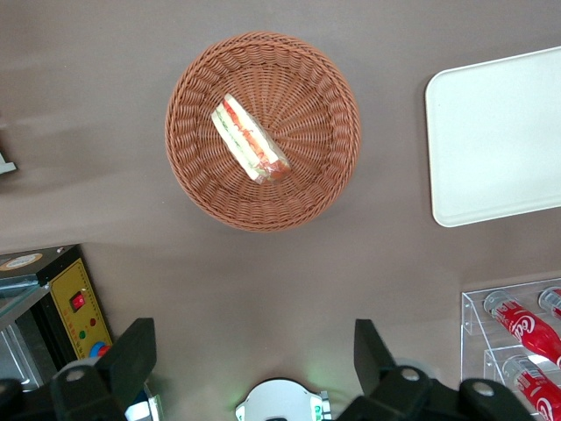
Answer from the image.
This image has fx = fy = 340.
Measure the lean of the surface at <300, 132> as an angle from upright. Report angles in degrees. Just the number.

86

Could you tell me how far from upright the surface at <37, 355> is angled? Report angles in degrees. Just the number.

58

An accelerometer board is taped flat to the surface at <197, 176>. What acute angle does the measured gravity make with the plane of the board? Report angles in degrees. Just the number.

32

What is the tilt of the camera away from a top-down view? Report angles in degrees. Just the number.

17

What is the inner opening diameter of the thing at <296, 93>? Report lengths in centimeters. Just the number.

27.4

